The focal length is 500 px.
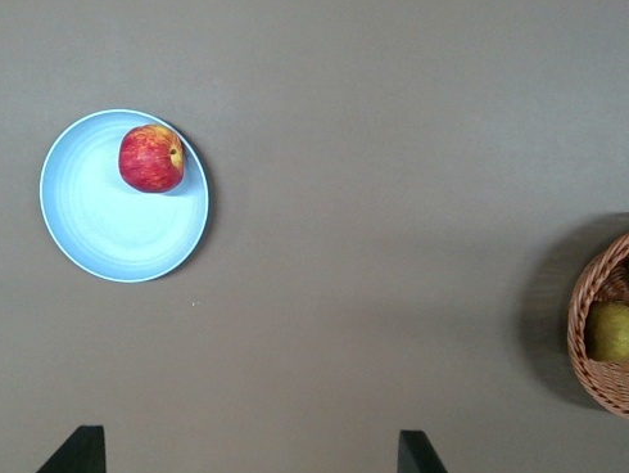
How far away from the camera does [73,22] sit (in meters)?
0.57

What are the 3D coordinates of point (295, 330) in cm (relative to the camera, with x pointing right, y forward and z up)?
(-2.4, 61.8, -11.9)

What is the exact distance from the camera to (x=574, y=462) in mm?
650

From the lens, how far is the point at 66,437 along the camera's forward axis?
0.63 m

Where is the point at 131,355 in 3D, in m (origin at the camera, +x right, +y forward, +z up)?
(-0.236, 0.617, -0.153)

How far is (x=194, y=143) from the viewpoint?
587mm

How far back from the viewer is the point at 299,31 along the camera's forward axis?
1.892 ft

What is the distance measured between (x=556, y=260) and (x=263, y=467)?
1.492 feet

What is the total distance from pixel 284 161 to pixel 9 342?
424 mm

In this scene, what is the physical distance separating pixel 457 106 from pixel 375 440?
42.6cm

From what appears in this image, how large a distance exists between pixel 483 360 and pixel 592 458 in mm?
202

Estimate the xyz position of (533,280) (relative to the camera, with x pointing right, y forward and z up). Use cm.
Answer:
(26.6, 61.9, -5.5)

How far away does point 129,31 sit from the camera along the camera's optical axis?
1.873 ft

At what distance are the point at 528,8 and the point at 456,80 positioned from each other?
0.11 m

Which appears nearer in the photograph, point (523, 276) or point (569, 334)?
point (569, 334)

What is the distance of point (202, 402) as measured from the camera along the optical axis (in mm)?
627

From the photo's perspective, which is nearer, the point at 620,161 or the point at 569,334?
the point at 569,334

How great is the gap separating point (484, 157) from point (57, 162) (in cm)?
50.0

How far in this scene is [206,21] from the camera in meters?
0.57

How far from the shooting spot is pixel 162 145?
0.52 metres
